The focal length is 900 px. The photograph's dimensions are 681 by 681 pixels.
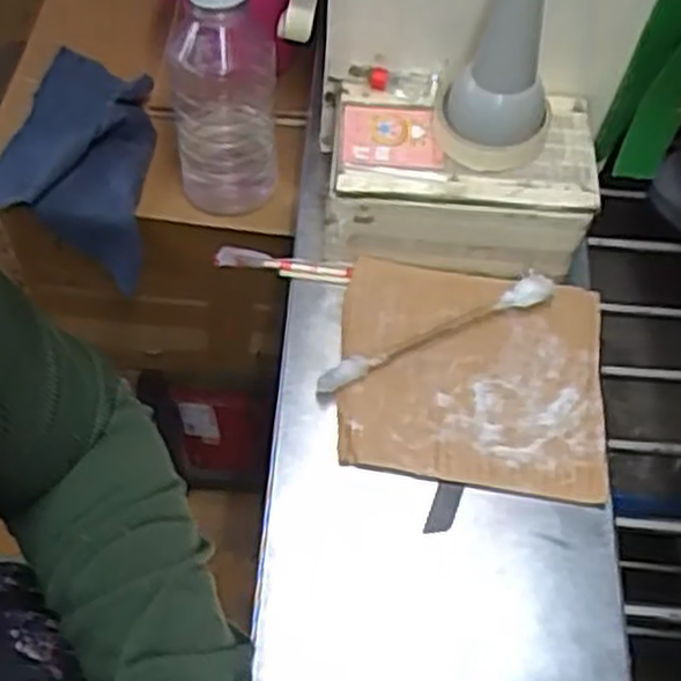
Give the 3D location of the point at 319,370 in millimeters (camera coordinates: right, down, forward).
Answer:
(-16, 22, 667)

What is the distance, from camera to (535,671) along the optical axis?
1.906 ft

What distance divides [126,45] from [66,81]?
0.292 feet

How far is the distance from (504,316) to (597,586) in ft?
0.689

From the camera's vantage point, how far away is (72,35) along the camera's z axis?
3.269ft

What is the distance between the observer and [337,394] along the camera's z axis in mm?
665

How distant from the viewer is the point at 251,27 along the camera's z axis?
792 mm

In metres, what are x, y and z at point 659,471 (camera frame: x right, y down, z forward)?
(0.291, 0.120, 0.848)

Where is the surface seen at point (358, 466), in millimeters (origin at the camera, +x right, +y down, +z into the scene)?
(13, 90, 644)

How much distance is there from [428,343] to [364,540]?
0.520 ft

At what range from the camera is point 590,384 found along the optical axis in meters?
0.690

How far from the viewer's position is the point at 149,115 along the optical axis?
0.944m

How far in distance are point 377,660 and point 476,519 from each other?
0.118 m

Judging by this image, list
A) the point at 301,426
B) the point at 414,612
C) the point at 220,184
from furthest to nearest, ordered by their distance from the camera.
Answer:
the point at 220,184, the point at 301,426, the point at 414,612

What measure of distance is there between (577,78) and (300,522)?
41.6cm

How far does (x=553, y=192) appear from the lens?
678 millimetres

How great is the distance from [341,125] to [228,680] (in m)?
0.505

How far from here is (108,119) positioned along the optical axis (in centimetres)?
90.3

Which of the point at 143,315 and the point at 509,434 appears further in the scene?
the point at 143,315

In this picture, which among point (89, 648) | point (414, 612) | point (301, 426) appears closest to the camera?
point (89, 648)

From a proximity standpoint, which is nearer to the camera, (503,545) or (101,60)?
(503,545)

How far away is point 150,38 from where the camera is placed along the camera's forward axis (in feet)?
3.255
